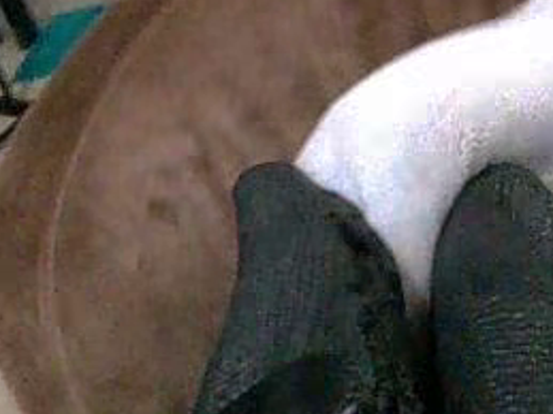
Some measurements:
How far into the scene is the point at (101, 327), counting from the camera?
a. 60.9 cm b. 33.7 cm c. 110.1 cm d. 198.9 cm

a.

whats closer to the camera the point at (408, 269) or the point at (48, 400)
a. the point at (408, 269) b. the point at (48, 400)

a.

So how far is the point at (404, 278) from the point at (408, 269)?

0.2 cm.

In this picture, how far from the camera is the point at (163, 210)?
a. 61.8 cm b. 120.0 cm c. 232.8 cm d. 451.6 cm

a.

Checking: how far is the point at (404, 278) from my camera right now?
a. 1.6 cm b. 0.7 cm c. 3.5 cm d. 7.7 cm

d.

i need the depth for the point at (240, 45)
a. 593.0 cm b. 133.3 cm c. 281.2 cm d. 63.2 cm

d.

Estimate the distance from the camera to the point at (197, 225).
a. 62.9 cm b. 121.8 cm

a.

